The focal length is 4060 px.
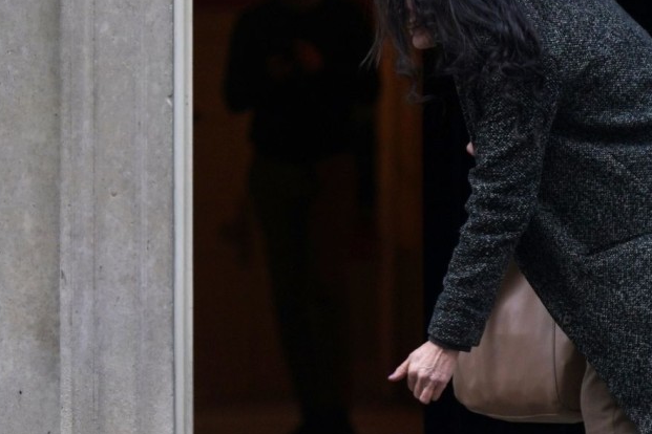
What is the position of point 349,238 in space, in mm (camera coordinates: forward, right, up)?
(21386, 122, -113)

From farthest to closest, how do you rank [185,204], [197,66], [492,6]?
[197,66], [185,204], [492,6]

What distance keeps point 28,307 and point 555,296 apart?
172 cm

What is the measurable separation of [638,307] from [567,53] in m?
0.64

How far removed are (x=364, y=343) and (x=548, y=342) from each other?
1173 centimetres

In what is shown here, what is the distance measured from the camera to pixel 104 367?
10790 millimetres

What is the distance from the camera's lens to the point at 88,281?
10.8 metres

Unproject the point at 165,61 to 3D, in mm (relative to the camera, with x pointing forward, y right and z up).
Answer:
(10814, -426, 414)

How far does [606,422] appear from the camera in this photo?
9.83m

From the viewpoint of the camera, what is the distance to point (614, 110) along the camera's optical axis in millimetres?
9611

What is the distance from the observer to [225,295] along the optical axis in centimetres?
2185

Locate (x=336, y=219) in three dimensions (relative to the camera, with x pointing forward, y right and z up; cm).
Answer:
(2125, 5, -1)

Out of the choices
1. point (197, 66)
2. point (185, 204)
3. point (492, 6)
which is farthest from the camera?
point (197, 66)

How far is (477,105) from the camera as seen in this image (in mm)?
9449

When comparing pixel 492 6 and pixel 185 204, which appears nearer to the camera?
pixel 492 6

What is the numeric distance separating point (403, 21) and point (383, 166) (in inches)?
467

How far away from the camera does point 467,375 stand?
398 inches

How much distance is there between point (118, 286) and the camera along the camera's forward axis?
10.8 metres

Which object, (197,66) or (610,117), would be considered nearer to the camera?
(610,117)

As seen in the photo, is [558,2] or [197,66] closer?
[558,2]

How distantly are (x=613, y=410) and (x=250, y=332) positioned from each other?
12161mm

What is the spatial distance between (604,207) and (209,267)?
12238mm

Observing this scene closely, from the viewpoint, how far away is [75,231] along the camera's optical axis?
10755 millimetres
